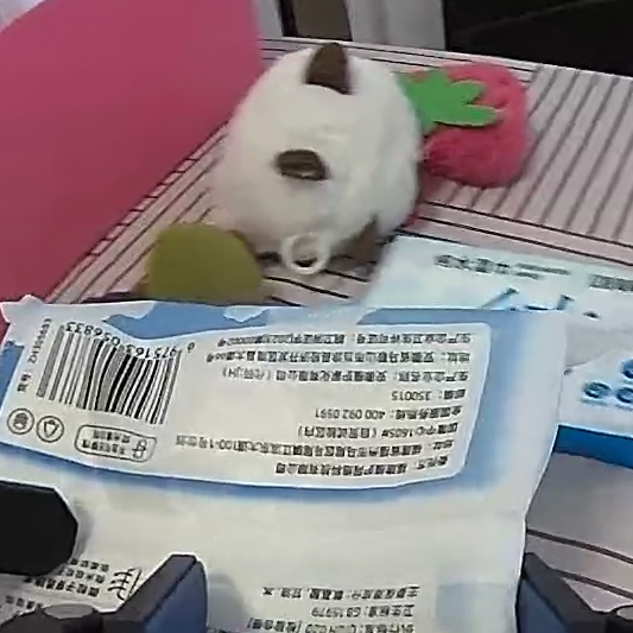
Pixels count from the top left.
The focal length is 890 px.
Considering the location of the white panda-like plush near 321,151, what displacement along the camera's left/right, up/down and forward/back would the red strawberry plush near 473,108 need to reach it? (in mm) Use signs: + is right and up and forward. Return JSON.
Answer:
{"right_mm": -61, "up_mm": -31, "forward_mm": -46}
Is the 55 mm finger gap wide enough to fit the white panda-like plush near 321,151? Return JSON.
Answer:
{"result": false}
